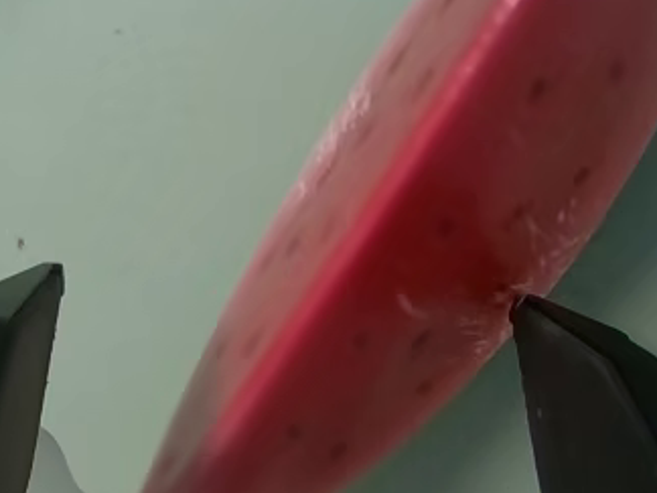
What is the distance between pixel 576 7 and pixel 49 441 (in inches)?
6.27

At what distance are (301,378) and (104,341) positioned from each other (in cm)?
9.3

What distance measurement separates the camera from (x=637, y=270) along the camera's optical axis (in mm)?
150

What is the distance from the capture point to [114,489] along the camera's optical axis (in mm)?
189

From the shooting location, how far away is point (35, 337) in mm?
107

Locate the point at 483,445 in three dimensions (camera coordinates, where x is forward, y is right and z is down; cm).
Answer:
(16.1, 3.0, 3.9)

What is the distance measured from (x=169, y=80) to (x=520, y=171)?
0.310 ft

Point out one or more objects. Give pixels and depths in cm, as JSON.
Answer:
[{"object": "wedge", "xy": [481, 159], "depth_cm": 10.1}]

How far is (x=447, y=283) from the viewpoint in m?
0.114

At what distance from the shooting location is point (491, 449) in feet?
0.526

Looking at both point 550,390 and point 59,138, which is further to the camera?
point 59,138

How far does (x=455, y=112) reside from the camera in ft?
0.305

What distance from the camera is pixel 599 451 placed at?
0.334 feet

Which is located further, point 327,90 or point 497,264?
point 327,90

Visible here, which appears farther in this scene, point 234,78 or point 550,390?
point 234,78

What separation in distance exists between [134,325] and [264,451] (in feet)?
0.261

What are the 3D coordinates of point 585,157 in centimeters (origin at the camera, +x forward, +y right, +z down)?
(11.4, 3.4, -1.2)

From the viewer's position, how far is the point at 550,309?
0.412 ft
